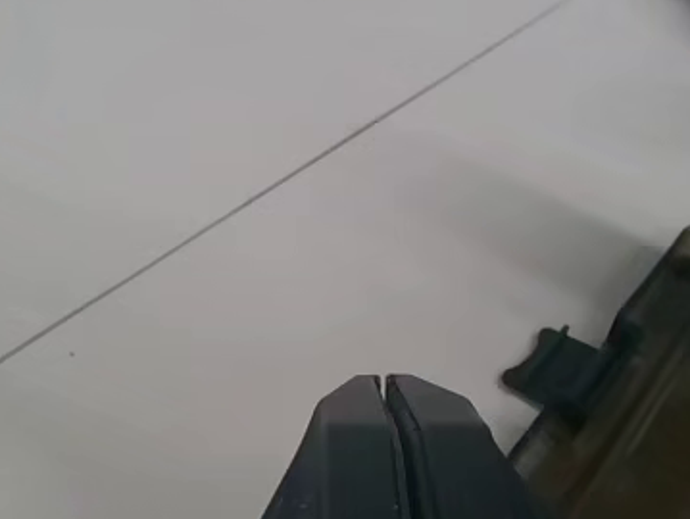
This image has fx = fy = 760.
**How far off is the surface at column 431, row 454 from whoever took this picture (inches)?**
Depth: 2.7in.

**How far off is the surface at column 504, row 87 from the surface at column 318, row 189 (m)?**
Somewhere around 0.140m.

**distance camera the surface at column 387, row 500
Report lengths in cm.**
The surface at column 387, row 500 sits about 6.5cm away.

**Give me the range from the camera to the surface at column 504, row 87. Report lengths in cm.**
It's about 39.5cm away.

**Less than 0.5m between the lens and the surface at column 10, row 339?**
yes

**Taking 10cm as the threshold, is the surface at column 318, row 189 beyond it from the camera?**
yes

